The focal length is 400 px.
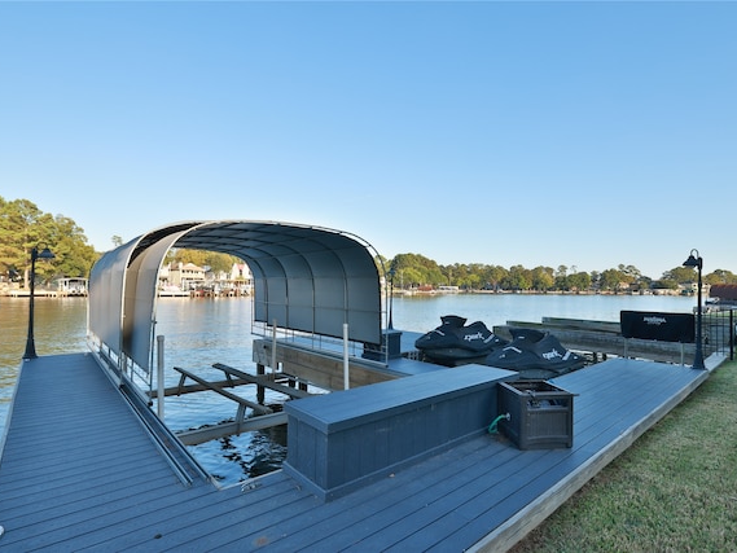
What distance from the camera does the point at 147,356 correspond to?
7241 mm

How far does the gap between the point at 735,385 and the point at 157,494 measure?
12544mm

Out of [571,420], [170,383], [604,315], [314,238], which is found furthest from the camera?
[604,315]

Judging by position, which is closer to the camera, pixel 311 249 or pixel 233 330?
pixel 311 249

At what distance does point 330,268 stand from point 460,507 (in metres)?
9.33

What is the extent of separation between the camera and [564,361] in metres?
11.0

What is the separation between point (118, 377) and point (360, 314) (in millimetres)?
6342

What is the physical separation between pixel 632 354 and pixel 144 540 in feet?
63.8

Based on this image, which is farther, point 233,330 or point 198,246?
point 233,330

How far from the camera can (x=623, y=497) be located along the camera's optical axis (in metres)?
4.49

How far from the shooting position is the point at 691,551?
3.56m

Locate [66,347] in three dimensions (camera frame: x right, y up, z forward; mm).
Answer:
(-18855, -4475, 25068)

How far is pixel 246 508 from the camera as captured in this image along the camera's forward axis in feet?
12.6

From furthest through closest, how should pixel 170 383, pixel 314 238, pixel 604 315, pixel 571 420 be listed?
1. pixel 604 315
2. pixel 170 383
3. pixel 314 238
4. pixel 571 420

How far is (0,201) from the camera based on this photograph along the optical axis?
265 ft

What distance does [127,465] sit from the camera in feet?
16.2

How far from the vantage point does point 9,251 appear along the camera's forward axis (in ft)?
261

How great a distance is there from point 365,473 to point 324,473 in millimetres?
567

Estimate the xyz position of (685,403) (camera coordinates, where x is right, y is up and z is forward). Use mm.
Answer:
(6724, -2699, 8315)

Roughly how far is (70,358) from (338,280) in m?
8.40

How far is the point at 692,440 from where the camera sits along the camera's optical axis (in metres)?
6.18

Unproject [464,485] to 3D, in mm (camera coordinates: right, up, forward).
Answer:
(1062, -2317, 4385)

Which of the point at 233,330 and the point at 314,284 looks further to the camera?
the point at 233,330
